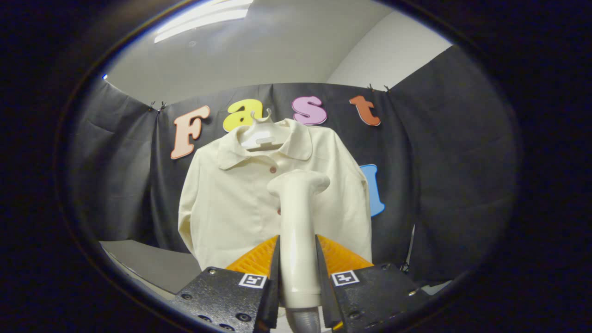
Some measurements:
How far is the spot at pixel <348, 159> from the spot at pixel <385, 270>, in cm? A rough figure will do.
33 centimeters
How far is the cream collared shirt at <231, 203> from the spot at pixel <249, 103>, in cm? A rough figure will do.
70 centimeters
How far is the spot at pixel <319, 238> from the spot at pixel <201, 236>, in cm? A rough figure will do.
27 centimeters
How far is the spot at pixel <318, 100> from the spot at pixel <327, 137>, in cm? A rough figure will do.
58 centimeters
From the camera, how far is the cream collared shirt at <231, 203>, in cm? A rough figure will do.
28 centimeters
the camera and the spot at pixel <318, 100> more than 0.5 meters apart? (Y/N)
Y
